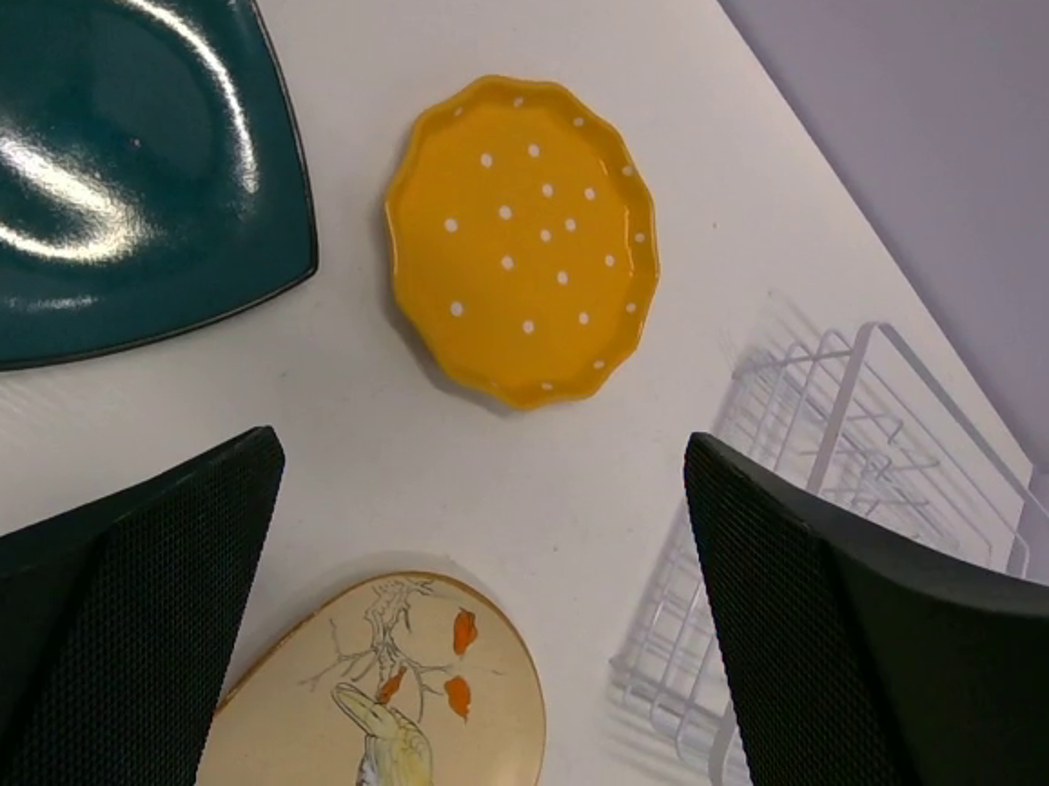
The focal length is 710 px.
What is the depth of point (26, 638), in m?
0.072
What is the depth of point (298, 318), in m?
0.364
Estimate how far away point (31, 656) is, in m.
0.073
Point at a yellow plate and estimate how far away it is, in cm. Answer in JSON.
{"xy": [519, 200], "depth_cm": 43.0}
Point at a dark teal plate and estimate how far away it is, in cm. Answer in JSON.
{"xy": [120, 200], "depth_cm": 30.9}
